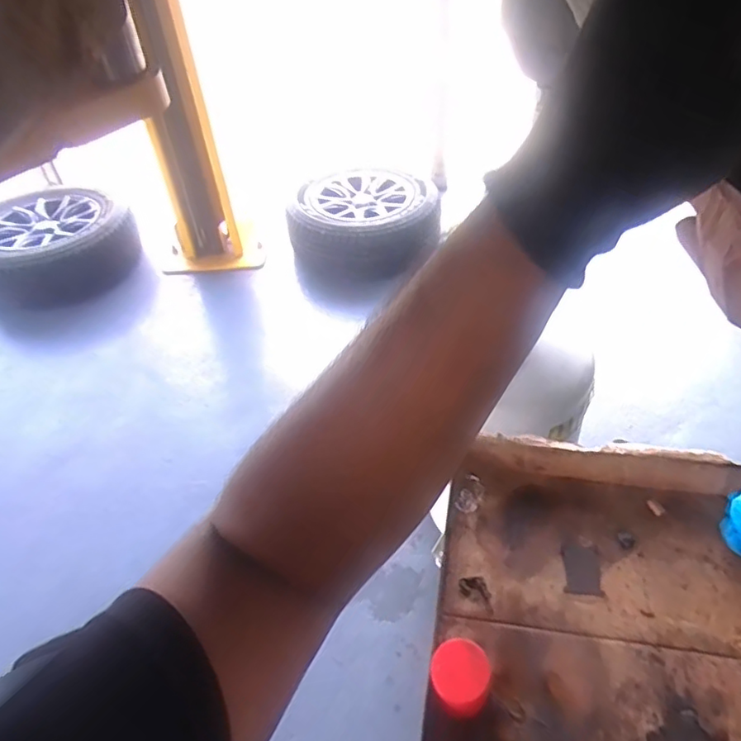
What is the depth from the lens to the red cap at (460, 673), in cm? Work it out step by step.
Edges: (460, 637), (460, 718)
True size parallel to the image plane ≈ 9.1 cm
Size in pixels = 718 − 637 = 81 px
Focal length ≈ 570 px
Distance = focal length × true size / size in pixels = 570 × 9.1 / 81 = 64.0 cm
